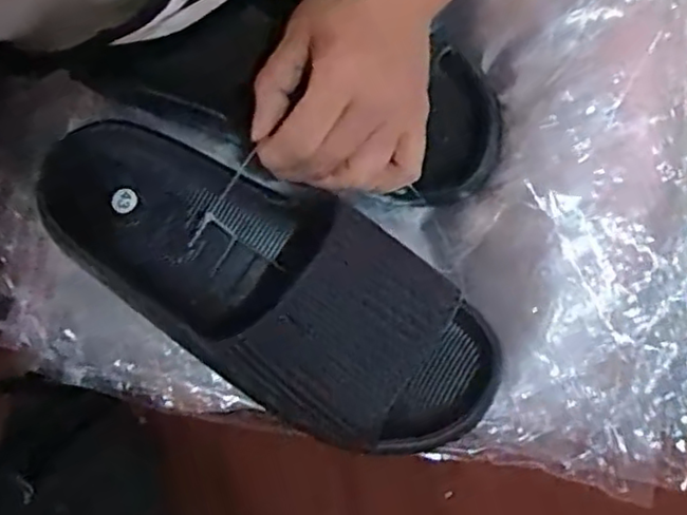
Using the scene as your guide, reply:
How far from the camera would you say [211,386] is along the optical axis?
399 mm

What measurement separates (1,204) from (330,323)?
0.720ft

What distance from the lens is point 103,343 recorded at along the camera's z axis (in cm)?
40.0

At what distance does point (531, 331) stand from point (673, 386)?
77 mm

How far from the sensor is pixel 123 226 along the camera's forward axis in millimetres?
391

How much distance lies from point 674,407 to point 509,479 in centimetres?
10.9

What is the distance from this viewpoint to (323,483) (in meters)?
0.416

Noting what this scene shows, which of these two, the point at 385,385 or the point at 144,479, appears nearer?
the point at 385,385

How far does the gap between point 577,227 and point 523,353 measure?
0.250 ft

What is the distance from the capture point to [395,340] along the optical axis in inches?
13.95

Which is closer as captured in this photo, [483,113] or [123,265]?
[123,265]

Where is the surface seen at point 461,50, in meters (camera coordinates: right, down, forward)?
(0.071, -0.126, 0.428)

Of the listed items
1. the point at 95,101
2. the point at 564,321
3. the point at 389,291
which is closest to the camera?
the point at 389,291

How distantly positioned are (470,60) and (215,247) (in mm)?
190

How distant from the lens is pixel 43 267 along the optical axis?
40.7 centimetres

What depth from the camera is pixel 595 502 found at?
0.415 m

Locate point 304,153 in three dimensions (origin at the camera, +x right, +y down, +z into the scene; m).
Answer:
(-0.019, -0.051, 0.344)

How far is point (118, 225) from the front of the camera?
390 millimetres

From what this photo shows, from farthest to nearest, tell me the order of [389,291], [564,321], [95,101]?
[95,101], [564,321], [389,291]

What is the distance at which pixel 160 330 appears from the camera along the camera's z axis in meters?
0.396

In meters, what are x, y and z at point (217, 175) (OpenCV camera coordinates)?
(-0.071, -0.046, 0.399)

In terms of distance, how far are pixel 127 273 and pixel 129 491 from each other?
128 millimetres

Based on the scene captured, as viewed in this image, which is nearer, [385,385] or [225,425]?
[385,385]
